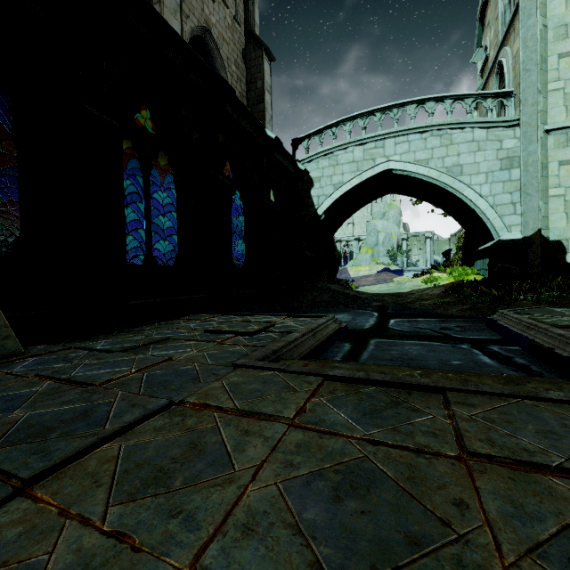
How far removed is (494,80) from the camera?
43.8 feet

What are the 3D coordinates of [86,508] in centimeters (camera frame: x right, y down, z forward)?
(-71, 80, 101)

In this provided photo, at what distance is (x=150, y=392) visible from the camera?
2.05 m

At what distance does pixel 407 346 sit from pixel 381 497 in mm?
3571

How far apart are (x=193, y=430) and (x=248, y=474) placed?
48cm

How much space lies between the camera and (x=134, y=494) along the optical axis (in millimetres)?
1082

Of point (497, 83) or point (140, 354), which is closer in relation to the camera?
point (140, 354)

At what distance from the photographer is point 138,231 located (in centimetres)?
2489

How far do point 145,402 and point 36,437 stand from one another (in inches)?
20.9

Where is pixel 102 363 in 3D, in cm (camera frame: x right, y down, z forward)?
(-174, 75, 272)

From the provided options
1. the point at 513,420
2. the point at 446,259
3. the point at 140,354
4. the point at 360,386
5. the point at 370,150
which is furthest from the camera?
the point at 446,259

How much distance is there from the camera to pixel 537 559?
0.80 m

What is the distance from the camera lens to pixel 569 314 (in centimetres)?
491

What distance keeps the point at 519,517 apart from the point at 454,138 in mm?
13638

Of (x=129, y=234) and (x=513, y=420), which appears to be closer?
(x=513, y=420)

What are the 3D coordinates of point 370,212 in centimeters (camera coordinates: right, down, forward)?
(1464, -1250, 4906)

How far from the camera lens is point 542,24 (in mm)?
9812

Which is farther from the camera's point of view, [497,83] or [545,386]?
[497,83]

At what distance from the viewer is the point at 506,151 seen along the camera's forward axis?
10.7m

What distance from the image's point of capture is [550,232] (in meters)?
10.0

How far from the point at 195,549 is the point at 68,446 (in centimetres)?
89

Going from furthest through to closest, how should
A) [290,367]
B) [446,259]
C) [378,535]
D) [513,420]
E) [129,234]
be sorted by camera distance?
[129,234], [446,259], [290,367], [513,420], [378,535]

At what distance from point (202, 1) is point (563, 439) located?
1659 centimetres
